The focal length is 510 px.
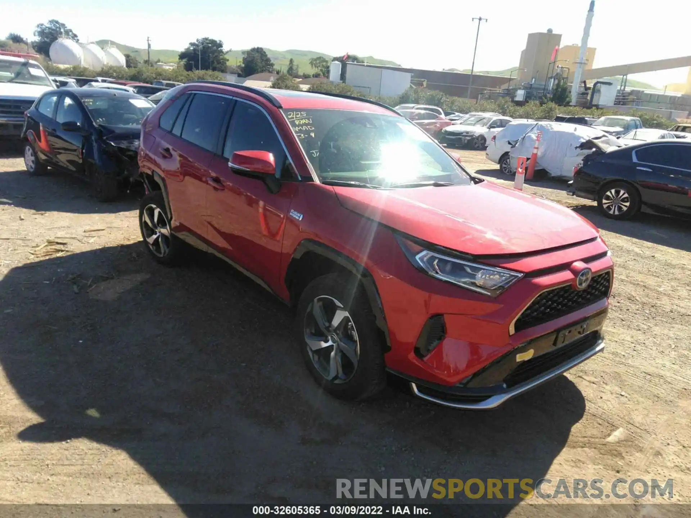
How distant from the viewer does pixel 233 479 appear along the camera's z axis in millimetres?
2664

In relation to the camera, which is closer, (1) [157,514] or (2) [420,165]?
(1) [157,514]

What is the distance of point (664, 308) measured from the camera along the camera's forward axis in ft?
17.0

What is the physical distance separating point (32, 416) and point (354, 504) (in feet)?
6.72

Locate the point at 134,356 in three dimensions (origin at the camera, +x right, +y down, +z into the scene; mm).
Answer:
(-1583, 730, 3795)

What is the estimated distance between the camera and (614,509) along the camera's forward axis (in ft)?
8.61

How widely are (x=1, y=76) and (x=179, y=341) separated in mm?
12735

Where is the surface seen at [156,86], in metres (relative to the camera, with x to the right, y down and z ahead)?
(-8.88, -8.09, 23.72)

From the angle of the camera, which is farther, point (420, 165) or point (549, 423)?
point (420, 165)

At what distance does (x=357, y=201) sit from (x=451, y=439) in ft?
5.11

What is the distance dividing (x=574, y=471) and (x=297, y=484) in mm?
1559

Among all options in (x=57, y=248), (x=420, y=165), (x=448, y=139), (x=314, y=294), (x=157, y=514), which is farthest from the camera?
(x=448, y=139)

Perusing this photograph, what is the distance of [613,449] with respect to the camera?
3.04 metres

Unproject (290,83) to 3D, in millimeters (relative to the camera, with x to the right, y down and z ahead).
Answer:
(-6043, -19359, 55719)

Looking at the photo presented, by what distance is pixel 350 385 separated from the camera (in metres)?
3.11

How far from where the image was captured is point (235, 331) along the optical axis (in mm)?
4191

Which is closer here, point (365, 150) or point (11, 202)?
point (365, 150)

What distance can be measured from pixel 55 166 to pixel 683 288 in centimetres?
968

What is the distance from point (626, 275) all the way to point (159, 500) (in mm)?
5756

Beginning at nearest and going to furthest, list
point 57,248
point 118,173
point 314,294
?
point 314,294 < point 57,248 < point 118,173

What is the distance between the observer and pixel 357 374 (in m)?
3.02

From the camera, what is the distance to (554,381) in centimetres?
372

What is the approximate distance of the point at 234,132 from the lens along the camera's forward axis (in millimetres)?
4125
